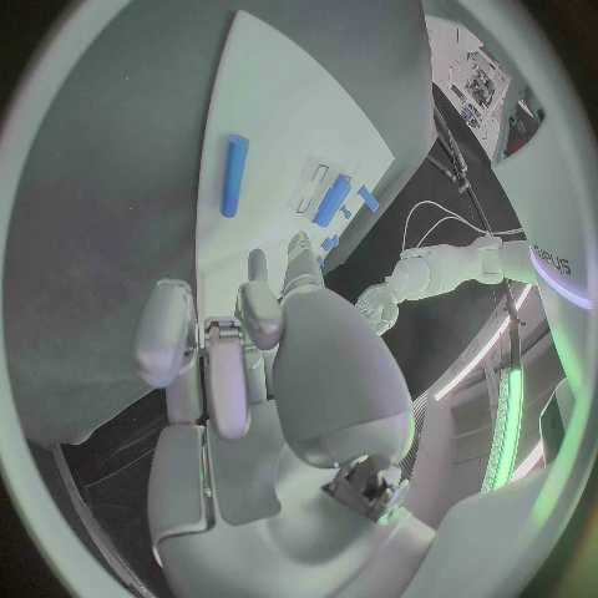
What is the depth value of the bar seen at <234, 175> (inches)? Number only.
3.8

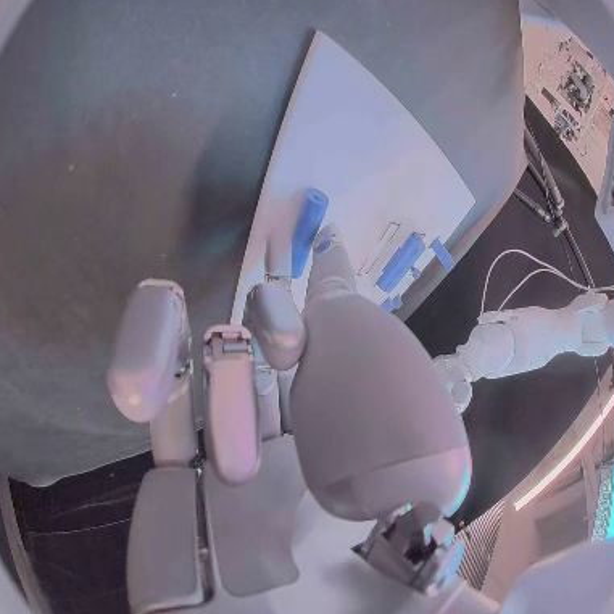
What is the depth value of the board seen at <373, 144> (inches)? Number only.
4.6

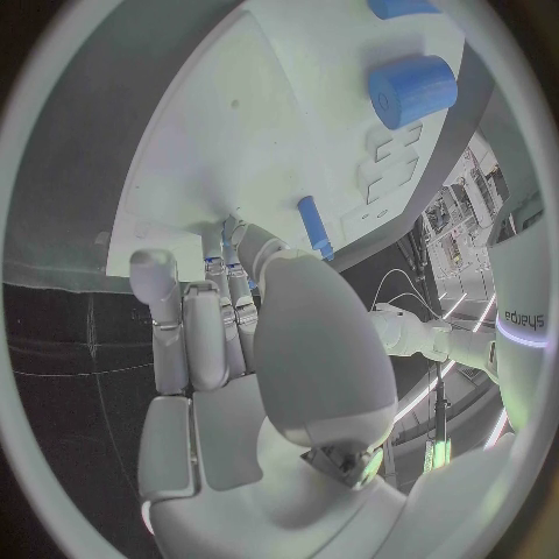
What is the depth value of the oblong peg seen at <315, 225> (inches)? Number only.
5.3

